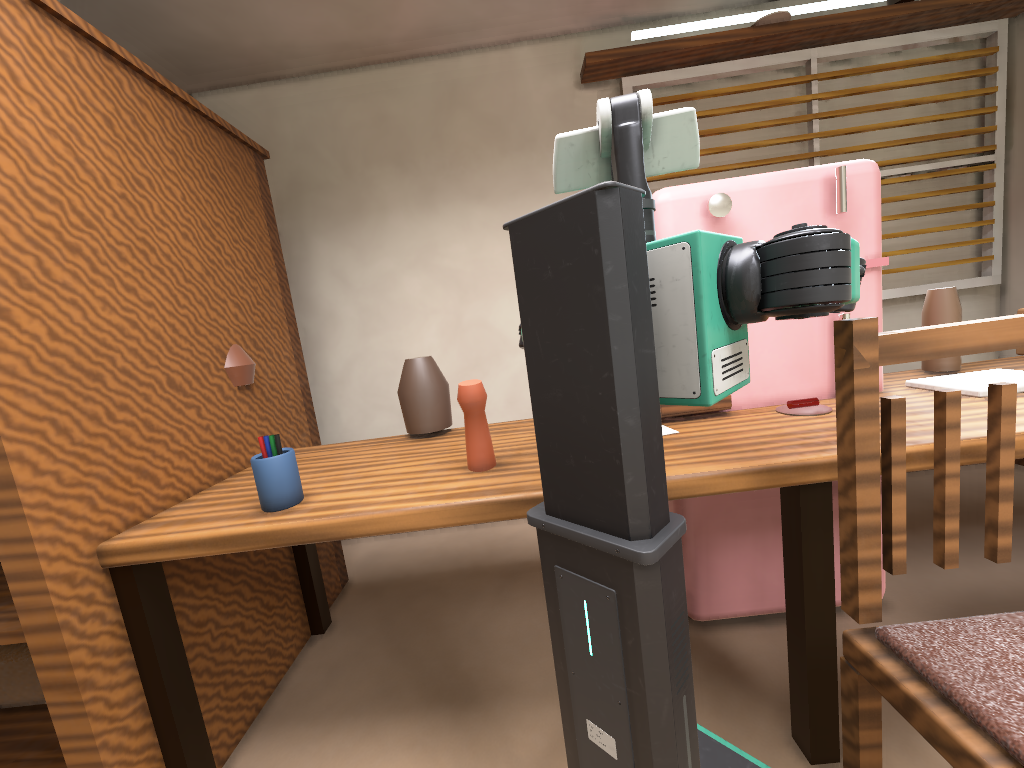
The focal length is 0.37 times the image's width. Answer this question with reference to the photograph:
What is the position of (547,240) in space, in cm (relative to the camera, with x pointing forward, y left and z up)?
(47.4, -4.2, 16.9)

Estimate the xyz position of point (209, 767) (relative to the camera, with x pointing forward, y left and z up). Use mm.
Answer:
(1070, 802, -1016)

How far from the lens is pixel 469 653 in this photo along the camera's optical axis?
147.0 cm

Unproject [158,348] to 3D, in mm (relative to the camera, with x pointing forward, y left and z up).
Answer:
(1143, 1001, 101)

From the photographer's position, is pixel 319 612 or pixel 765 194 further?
pixel 319 612

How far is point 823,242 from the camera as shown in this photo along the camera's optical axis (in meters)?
0.44

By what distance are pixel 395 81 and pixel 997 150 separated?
10.543 feet

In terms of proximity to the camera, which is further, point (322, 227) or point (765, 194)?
point (322, 227)

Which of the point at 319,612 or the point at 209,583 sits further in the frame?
the point at 319,612

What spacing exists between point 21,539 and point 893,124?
3619 mm

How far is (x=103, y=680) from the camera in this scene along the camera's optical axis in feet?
2.95

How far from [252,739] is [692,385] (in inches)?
66.08

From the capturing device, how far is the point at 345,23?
74.44 inches

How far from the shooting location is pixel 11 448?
79.3 centimetres

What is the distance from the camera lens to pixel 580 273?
1.478 ft

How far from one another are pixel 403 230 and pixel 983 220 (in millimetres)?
3204

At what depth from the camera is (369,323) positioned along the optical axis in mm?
2380

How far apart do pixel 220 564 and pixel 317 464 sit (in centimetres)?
40.2

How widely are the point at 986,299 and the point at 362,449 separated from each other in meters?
3.44

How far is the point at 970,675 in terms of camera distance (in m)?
0.59

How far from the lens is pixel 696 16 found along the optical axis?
2136 mm

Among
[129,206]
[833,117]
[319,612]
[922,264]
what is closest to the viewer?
[129,206]

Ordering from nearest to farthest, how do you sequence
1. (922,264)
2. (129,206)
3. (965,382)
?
1. (129,206)
2. (965,382)
3. (922,264)
